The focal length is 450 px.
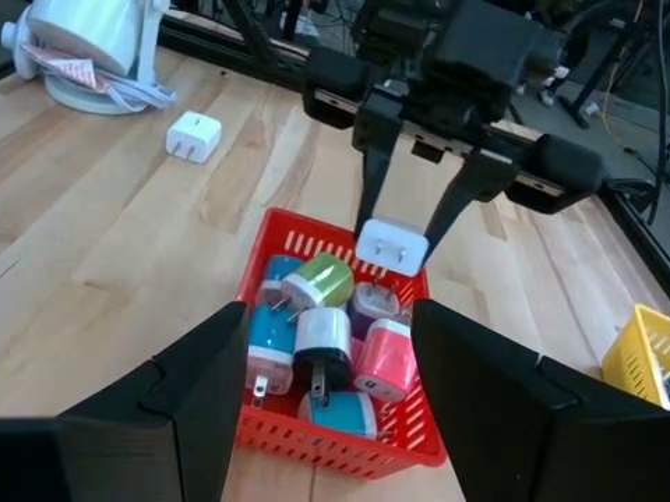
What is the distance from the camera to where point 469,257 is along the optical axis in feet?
1.471

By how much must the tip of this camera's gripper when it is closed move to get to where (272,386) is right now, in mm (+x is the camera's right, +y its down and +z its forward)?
(-36, 57, 139)

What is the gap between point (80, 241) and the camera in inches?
11.97

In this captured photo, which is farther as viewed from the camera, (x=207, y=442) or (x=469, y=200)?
(x=469, y=200)

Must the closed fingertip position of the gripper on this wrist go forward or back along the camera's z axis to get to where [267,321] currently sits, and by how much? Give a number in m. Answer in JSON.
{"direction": "forward", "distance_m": 0.148}

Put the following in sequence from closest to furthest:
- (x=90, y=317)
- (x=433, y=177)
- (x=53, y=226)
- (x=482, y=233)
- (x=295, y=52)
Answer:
(x=90, y=317) → (x=53, y=226) → (x=482, y=233) → (x=433, y=177) → (x=295, y=52)

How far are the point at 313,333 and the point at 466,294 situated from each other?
20.4cm

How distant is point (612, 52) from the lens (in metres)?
3.719

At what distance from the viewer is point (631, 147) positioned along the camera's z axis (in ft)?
12.236

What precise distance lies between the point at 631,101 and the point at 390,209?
4542 millimetres

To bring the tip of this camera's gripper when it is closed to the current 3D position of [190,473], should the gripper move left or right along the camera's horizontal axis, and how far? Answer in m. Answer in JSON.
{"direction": "left", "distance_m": 0.023}

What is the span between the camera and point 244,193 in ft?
1.341

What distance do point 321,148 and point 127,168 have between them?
0.219 metres

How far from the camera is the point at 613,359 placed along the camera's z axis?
1.219 feet

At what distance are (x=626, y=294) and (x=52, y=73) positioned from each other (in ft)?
2.000

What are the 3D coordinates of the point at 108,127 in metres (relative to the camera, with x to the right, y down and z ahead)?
(-0.217, -0.118, 0.416)

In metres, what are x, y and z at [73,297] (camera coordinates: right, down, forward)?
(-0.164, 0.029, 0.271)

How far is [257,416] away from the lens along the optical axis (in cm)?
20.2

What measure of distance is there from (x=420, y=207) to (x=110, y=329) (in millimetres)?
333

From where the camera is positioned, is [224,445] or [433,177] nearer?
[224,445]

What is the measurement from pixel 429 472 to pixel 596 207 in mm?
515

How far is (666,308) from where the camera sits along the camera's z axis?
494 millimetres

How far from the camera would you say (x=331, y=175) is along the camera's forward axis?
48.3 cm

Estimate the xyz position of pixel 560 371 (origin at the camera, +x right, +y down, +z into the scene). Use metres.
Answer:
(0.034, 0.018, 0.072)

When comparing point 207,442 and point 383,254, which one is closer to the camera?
point 207,442

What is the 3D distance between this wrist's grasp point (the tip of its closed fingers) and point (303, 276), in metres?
0.158

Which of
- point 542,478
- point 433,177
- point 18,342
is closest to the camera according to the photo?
point 542,478
